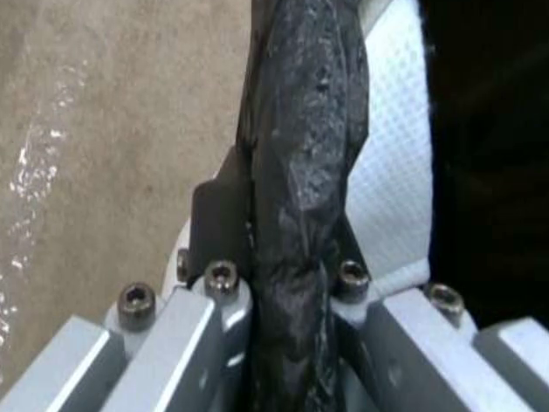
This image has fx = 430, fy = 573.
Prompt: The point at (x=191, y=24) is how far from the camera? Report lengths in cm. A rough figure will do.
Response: It's about 68 centimeters away.

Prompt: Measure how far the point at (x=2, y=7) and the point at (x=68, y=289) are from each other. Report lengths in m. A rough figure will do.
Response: They're about 0.34 meters apart.

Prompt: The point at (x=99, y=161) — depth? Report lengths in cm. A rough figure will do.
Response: I'd estimate 55 centimeters.

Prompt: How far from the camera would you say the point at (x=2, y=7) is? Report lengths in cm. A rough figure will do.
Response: 57 centimeters.

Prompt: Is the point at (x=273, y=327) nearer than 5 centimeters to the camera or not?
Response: no

